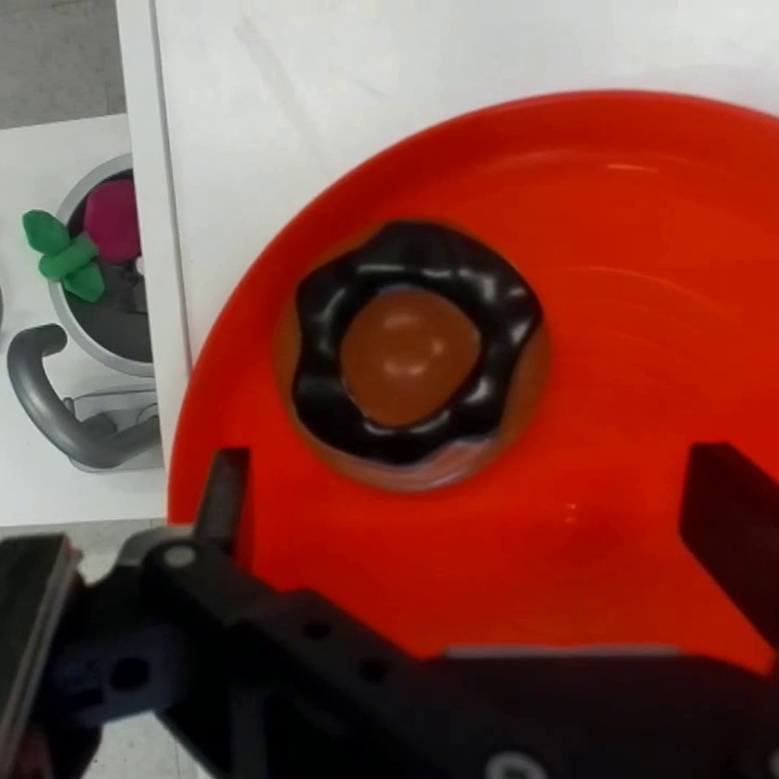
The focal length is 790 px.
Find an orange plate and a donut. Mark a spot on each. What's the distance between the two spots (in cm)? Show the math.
Orange plate: at (740, 347), depth: about 17.8 cm
Donut: at (410, 356), depth: about 16.7 cm
Gap across the image: about 7.5 cm
Depth gap = 17.8 - 16.7 = 1.1 cm
Distance = sqrt(gap across the image^2 + depth gap^2) = sqrt(7.5^2 + 1.1^2) = 7.6 cm
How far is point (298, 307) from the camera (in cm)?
16.4
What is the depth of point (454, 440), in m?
0.166
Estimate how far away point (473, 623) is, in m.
0.196
